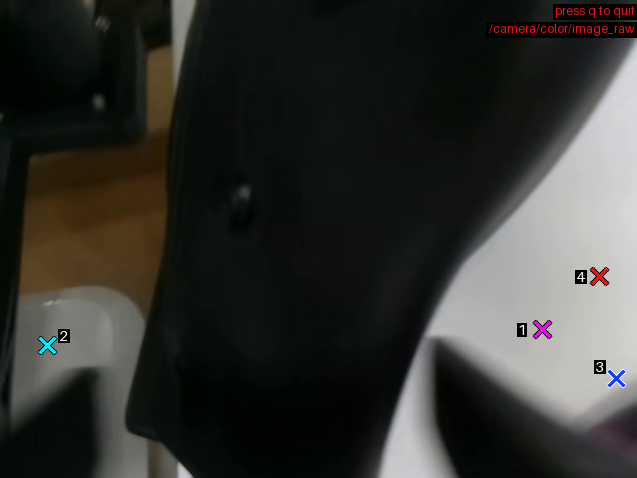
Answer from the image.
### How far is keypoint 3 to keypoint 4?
6.5 cm

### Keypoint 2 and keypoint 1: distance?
32.3 cm

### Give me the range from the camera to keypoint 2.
41.1 cm

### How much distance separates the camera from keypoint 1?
38.6 cm

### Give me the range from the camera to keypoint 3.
37.0 cm

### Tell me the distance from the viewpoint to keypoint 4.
39.5 cm

